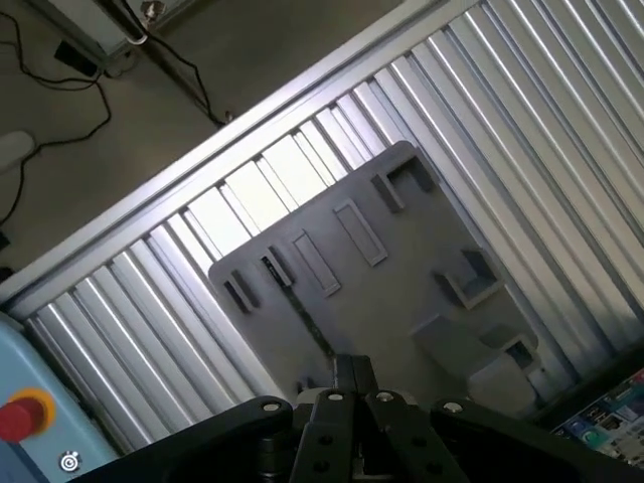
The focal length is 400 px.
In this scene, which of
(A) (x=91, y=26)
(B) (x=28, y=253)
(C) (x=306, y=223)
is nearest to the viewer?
(C) (x=306, y=223)

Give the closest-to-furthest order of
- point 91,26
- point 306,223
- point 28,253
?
1. point 306,223
2. point 91,26
3. point 28,253

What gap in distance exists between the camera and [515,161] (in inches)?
13.64

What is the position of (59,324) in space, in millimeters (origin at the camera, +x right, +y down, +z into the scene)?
(-228, 68, 342)

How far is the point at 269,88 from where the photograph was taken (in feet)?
3.722

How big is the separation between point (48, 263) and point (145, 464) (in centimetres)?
33.3

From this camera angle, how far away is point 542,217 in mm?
346

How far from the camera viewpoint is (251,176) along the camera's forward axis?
13.52 inches

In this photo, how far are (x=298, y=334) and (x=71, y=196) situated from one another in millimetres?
1130

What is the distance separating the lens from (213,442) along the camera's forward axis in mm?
85

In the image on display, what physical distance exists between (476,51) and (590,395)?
1.023 ft

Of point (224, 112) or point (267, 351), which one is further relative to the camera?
point (224, 112)

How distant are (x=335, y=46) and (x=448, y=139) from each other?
36.46 inches

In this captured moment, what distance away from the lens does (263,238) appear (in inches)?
13.28

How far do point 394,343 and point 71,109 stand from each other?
1269 millimetres

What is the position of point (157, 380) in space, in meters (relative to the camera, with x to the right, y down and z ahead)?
(-0.143, 0.117, 0.343)

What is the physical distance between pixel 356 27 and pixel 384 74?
0.924 m

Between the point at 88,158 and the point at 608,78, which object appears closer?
the point at 608,78

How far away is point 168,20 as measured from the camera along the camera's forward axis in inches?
43.01

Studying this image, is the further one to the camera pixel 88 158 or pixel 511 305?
pixel 88 158

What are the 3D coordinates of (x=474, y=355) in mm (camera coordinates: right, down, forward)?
(88, 63, 227)

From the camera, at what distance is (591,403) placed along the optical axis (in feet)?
1.078

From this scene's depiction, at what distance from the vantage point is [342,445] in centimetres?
8.2
